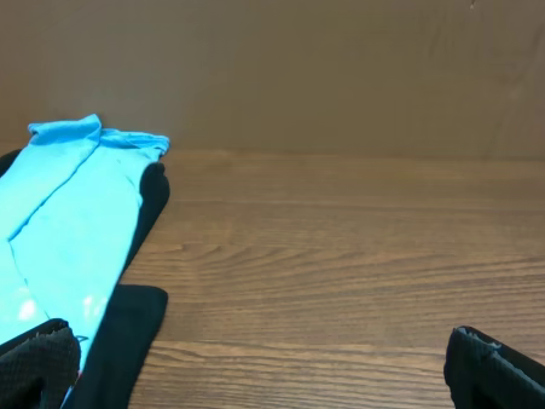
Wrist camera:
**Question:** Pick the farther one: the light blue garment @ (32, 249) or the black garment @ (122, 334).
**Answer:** The light blue garment.

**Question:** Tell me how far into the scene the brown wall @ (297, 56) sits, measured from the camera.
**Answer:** About 534 mm.

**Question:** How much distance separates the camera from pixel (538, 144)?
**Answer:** About 614 mm.

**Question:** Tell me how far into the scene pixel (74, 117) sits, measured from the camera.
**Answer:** About 586 mm.

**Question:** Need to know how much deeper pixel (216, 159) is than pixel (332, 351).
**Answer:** About 287 mm.

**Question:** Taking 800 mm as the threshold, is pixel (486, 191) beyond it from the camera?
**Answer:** No.

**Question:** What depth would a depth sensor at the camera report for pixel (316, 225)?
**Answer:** About 443 mm.

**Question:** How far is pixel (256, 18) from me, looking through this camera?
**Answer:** About 506 mm.

